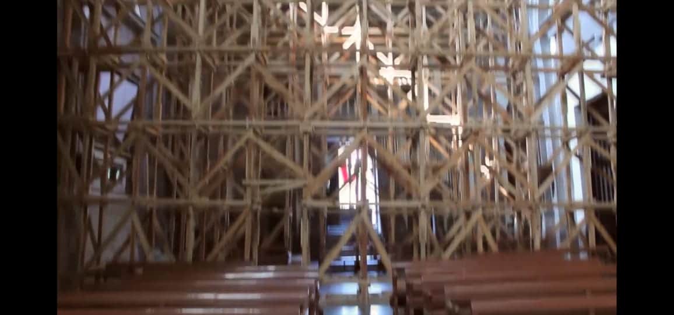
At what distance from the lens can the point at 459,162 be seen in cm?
975

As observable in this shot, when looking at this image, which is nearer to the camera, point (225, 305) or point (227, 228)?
point (225, 305)

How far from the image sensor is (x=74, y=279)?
6.44 m

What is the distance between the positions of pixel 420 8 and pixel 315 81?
365 centimetres

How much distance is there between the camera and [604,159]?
1018 centimetres

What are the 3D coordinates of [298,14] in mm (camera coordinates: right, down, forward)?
(-871, -3264, 11445)

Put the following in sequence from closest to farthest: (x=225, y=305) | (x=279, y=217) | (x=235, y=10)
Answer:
(x=225, y=305) < (x=235, y=10) < (x=279, y=217)

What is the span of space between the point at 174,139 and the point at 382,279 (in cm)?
466

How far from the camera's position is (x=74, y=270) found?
696 centimetres

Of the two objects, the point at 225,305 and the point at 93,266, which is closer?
the point at 225,305

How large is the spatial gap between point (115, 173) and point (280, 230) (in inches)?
141

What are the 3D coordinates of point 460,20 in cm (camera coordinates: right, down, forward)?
(222, -247, 905)

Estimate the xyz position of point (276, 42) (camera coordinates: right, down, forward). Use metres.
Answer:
(-1.41, -2.66, 11.66)

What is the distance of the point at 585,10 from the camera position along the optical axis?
826 cm

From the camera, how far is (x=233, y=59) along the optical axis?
391 inches

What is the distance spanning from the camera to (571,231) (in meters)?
8.05

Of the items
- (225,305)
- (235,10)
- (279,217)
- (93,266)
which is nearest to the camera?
(225,305)

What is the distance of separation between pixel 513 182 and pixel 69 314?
1026 centimetres

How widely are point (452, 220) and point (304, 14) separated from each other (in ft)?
18.7

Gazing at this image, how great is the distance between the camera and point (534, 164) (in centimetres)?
771

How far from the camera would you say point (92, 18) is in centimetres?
754

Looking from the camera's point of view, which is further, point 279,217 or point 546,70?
point 279,217

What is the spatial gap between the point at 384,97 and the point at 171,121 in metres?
6.84
